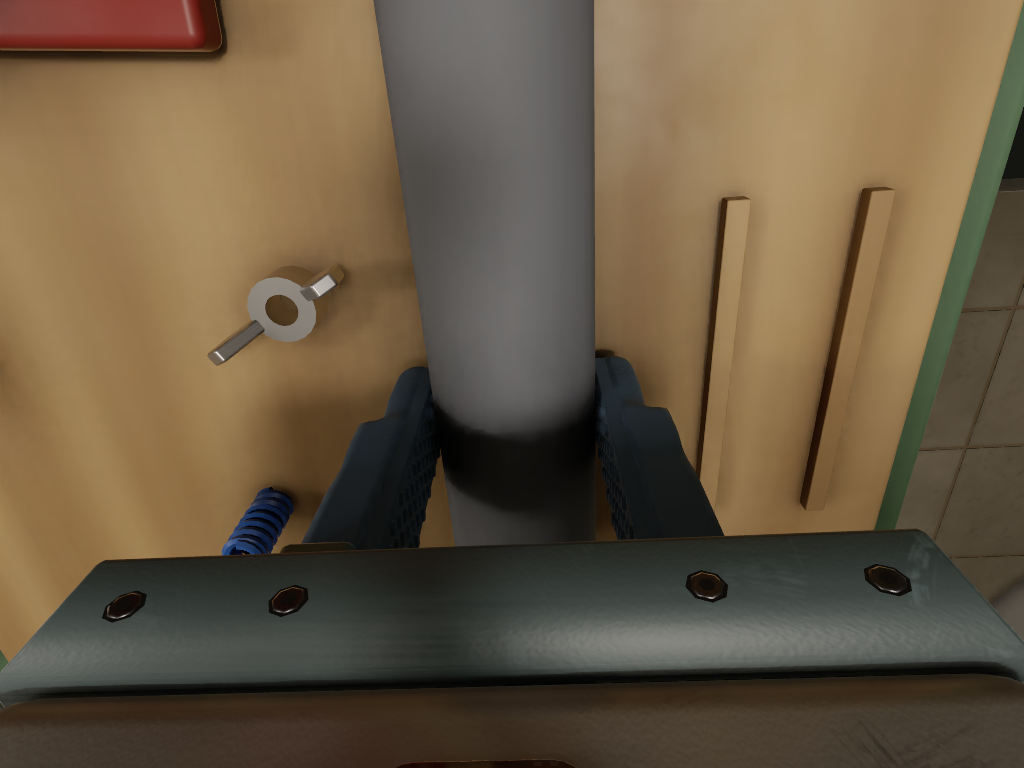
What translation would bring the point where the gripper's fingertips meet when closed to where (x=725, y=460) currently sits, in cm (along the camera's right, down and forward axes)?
(6.7, 2.2, 2.1)

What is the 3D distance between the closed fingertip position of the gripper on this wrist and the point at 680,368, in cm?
4.9

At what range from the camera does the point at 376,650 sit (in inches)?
2.49

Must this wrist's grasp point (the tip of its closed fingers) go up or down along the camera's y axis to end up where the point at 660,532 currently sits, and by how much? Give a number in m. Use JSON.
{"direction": "down", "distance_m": 0.022}

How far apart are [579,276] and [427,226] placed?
0.033 metres

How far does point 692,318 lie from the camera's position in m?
0.163

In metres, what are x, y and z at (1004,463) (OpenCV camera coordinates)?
(1.033, 0.167, 1.209)

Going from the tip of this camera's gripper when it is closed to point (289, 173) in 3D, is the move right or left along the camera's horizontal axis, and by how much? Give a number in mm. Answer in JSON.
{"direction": "left", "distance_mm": 58}

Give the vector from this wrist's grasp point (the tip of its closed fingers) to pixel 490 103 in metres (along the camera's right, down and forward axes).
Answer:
(-0.005, -0.051, -0.063)

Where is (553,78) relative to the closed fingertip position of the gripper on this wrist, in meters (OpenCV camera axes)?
(0.006, -0.057, -0.062)

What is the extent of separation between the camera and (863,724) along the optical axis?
52 mm

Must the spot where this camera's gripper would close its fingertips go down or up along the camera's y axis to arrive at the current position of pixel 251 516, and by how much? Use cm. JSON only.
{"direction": "down", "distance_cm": 3.9}

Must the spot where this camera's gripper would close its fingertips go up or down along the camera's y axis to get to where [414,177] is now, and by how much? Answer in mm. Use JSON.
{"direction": "up", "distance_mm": 43}

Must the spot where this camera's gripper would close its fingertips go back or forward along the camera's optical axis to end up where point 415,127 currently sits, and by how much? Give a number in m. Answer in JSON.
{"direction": "back", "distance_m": 0.056}

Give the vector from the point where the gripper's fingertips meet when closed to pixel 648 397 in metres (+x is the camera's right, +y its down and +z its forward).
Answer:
(0.040, 0.002, 0.011)

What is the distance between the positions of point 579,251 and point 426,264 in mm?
32

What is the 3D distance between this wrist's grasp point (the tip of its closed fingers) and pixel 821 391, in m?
0.092

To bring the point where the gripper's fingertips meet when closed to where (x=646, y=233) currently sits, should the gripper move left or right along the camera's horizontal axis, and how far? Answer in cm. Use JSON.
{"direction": "right", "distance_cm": 3.4}

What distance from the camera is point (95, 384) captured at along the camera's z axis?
0.176m

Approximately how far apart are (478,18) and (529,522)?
107mm
